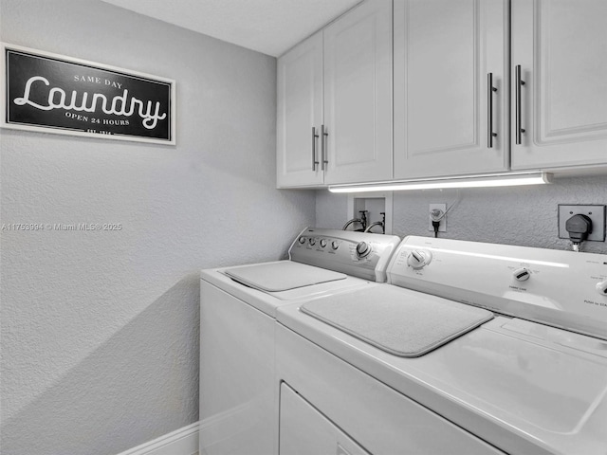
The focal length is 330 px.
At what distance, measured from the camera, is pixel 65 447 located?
144 cm

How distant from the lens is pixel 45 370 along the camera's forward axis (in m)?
1.39

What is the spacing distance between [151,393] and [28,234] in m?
0.93

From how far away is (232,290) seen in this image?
4.52ft

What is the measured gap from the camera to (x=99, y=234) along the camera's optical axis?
1.49m

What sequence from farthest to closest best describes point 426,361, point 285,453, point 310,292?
point 310,292 → point 285,453 → point 426,361

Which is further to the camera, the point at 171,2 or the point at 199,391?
the point at 199,391

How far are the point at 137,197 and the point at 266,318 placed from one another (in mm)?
920

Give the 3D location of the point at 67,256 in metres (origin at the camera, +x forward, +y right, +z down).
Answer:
(1.43, -1.02, 0.13)

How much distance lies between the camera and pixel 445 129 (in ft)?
3.59

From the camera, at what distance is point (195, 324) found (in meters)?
1.79

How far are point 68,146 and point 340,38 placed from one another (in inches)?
50.2

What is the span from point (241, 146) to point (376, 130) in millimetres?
845

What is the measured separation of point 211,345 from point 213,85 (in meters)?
1.34

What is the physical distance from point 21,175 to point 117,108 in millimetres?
474

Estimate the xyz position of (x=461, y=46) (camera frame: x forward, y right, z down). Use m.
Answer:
(1.04, 0.50, -0.57)

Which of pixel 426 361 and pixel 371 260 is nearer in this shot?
pixel 426 361

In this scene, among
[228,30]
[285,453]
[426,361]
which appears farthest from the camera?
[228,30]

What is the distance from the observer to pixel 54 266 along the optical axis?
140 centimetres

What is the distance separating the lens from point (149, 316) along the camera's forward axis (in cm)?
164

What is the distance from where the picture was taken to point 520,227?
123 cm

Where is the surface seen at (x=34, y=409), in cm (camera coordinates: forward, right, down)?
(137, -112, 76)

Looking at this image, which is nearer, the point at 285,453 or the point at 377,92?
the point at 285,453
